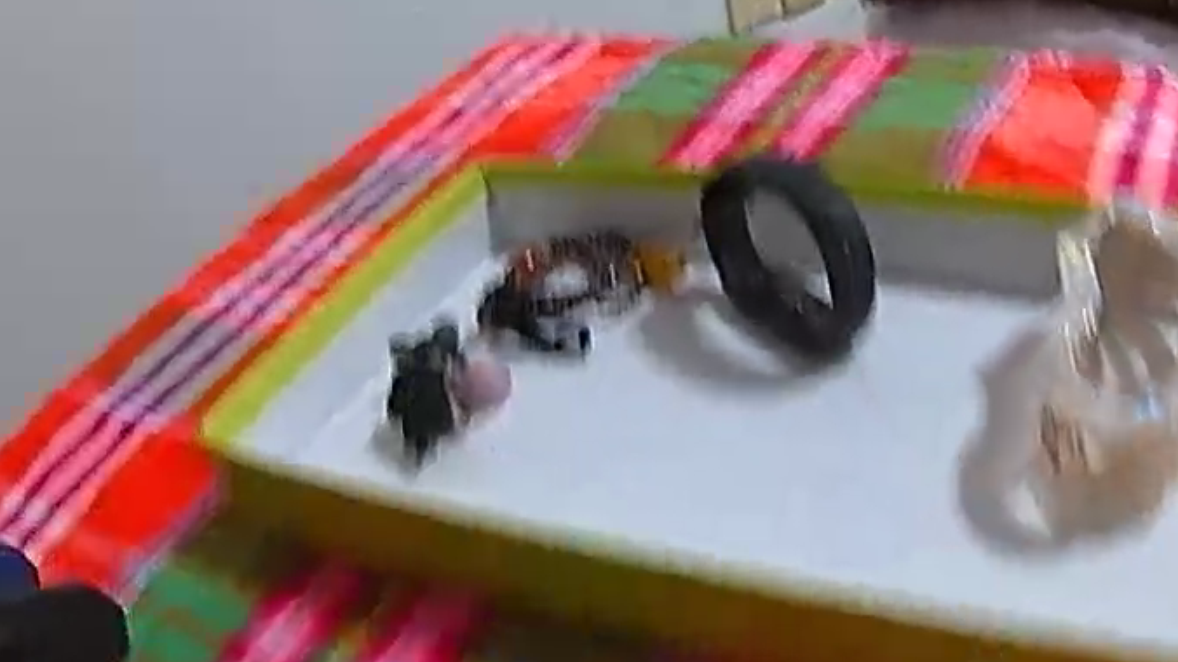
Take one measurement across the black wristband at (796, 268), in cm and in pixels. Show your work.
Physical size ~ 5.9 cm
Opposite edges: (759, 157), (827, 361)
Size in the image = sqrt((827 - 759)**2 + (361 - 157)**2) = 215 px
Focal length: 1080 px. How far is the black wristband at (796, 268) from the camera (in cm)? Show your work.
Depth = focal length * physical size / size in the image = 1080 * 5.9 / 215 = 29.6 cm
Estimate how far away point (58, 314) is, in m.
0.83
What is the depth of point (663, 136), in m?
0.41
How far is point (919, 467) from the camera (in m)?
0.26
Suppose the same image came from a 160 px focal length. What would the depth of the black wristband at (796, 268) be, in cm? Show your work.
Depth = focal length * physical size / size in the image = 160 * 5.9 / 215 = 4.4 cm
